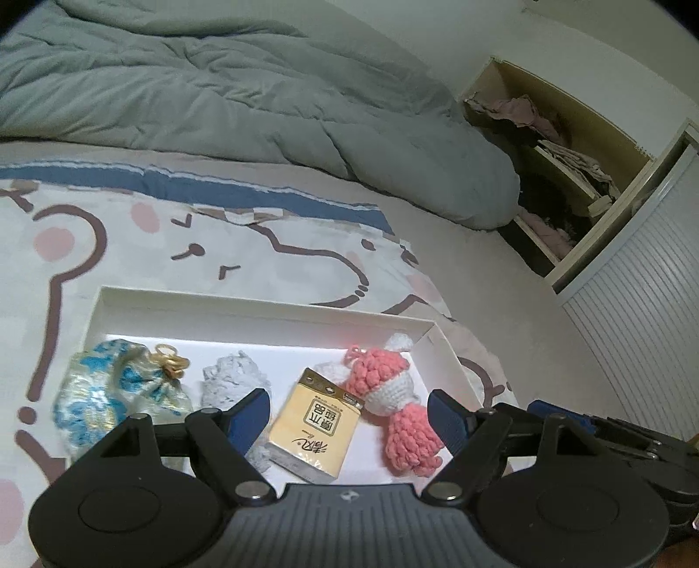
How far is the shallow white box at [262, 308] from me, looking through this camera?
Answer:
roughly 24.0 centimetres
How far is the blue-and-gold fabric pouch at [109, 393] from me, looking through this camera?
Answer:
roughly 11.7 centimetres
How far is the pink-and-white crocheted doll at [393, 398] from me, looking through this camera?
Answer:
roughly 24.7 centimetres
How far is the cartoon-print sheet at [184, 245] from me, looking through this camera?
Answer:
roughly 28.8 centimetres
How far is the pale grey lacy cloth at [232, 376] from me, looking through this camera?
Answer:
roughly 18.9 centimetres
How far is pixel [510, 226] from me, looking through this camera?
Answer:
roughly 103.4 centimetres
